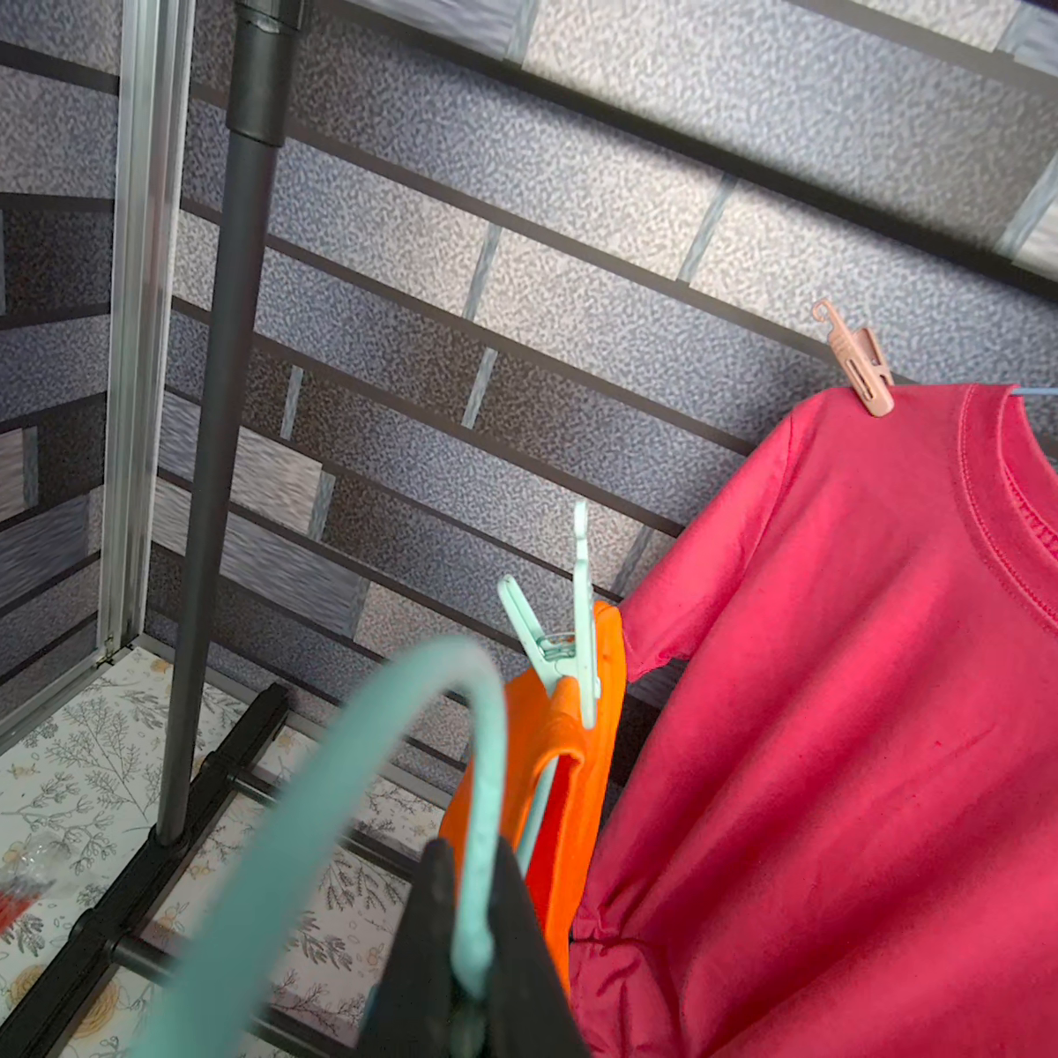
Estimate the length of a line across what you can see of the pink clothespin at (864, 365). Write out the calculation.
Real size ≈ 7.2 cm
Opposite edges: (832, 305), (890, 412)
Size in the image = sqrt((890 - 832)^2 + (412 - 305)^2) = 122 px
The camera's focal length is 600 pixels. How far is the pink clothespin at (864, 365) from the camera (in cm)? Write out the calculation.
Distance = focal length * real size / size in the image = 600 * 7.2 / 122 = 35.4 cm
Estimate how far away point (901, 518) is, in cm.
35.1
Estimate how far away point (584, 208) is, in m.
0.452
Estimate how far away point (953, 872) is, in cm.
32.0
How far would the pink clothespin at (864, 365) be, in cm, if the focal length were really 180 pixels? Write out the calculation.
Distance = focal length * real size / size in the image = 180 * 7.2 / 122 = 10.6 cm
